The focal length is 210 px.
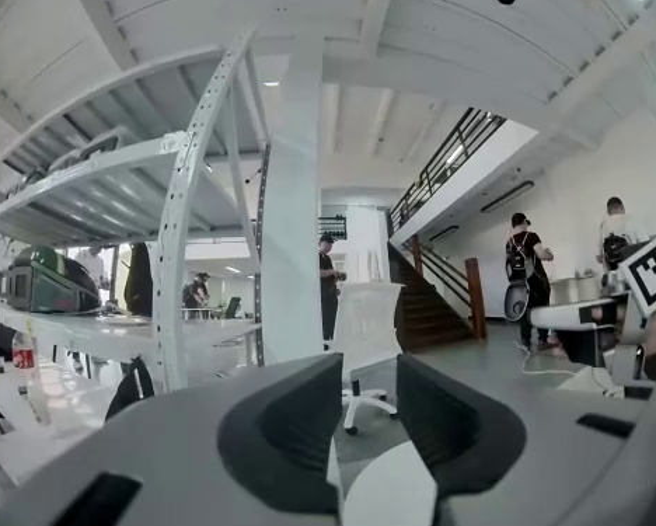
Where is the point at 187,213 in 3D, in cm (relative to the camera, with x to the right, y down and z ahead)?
(-27.1, -8.9, 37.4)

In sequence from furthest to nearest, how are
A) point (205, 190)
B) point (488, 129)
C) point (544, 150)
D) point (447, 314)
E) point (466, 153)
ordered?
point (447, 314) → point (466, 153) → point (488, 129) → point (544, 150) → point (205, 190)

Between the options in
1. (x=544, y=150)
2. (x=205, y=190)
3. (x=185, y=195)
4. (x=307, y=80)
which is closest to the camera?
(x=185, y=195)

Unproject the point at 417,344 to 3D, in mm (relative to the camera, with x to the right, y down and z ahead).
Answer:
(1280, 1231, 2831)

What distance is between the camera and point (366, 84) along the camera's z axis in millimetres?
1253

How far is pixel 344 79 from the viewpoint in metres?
1.228

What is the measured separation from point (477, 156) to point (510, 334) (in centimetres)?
289.9

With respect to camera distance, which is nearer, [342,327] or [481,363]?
[342,327]

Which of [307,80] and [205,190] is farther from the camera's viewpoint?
[307,80]

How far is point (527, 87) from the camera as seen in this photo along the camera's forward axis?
3.445ft

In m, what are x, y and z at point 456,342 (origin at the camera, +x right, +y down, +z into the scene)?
(1.935, 1.280, 2.770)

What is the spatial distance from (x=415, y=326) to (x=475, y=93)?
10.472 ft

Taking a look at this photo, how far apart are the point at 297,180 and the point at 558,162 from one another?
382.4cm

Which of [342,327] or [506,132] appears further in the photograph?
[506,132]

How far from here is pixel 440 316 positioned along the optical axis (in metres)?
3.314

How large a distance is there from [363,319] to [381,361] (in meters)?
0.291

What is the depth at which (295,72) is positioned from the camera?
3.220 feet

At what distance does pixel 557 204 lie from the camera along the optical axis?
1951 mm

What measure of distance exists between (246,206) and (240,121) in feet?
1.375

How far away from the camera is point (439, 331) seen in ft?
10.096

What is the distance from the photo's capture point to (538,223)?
2.326 metres

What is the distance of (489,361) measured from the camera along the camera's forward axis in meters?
1.802

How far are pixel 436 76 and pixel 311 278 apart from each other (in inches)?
70.76
